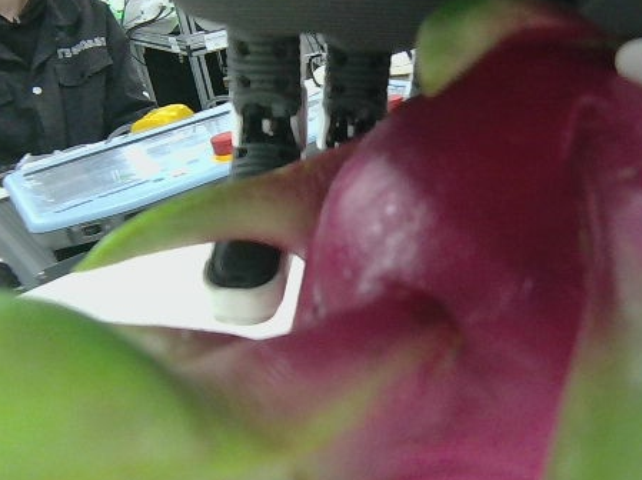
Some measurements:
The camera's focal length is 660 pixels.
Prompt: the depth at the fruit located at <508, 297>? Roughly is fine. Answer in a sentence.
Response: Relative to the camera, the fruit located at <508, 297> sits at a depth of 8 cm.

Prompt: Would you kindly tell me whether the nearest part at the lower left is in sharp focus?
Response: No, the green area at the lower left is quite blurry.

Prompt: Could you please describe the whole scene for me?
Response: A large dragon fruit with pink skin and green-tipped scales fills much of the view, very close to the camera. Behind it are a white surface, dark robotic parts with a pale rounded tip, and a light blue tray-like panel with a red button near it. A person in a dark jacket is partly visible at the upper left.

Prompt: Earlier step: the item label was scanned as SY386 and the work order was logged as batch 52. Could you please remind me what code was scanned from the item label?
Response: The item label was scanned as SY386.

